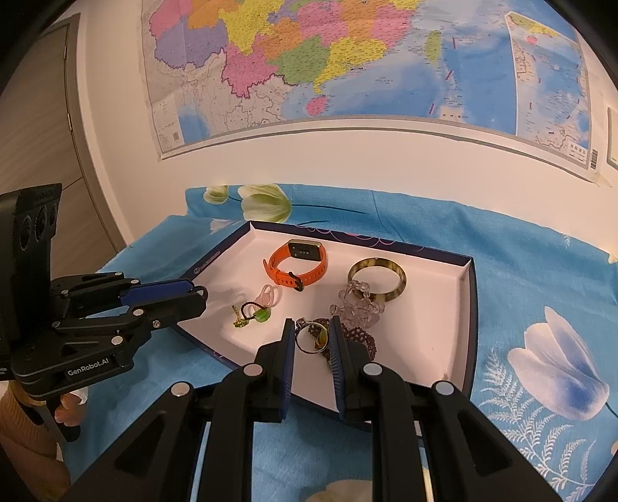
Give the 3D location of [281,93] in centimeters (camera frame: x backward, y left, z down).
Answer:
(-29.1, 4.4, -26.6)

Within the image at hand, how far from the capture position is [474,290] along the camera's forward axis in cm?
17.6

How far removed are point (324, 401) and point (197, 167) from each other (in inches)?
21.30

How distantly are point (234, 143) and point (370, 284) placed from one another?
36.1 centimetres

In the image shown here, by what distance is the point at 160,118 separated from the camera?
1.417ft

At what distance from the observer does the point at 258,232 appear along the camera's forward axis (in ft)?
1.110

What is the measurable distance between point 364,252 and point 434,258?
80 mm

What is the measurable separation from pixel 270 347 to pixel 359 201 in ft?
0.918

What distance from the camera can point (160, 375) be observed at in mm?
180

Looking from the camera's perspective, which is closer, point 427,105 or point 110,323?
point 110,323

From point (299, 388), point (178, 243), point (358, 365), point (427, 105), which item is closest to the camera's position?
point (358, 365)

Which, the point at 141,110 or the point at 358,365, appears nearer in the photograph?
the point at 358,365

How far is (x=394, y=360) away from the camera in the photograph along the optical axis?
0.561ft

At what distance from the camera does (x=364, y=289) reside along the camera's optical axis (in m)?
0.220

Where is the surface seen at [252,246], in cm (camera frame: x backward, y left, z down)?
(-32.9, 8.3, -2.9)

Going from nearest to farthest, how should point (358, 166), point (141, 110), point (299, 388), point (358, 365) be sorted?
point (358, 365) < point (299, 388) < point (358, 166) < point (141, 110)

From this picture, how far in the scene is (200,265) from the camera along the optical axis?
10.66 inches

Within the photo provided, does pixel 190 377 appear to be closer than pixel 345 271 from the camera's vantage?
Yes

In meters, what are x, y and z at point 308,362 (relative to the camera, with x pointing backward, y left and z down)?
(-0.182, 0.001, 0.078)

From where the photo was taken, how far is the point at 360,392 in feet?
0.235

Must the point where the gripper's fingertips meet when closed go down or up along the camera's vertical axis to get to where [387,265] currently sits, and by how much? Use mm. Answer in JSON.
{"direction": "up", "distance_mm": 39}

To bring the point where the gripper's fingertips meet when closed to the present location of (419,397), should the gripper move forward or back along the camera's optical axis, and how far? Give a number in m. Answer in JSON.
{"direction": "back", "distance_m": 0.062}

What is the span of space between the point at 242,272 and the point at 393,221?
0.697ft

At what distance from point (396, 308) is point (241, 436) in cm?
18.9

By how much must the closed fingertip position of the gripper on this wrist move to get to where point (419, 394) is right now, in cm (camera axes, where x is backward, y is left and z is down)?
(6.1, -3.7, 0.9)

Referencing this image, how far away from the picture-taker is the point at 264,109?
1.054 ft

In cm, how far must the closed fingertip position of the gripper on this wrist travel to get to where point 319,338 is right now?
6.8
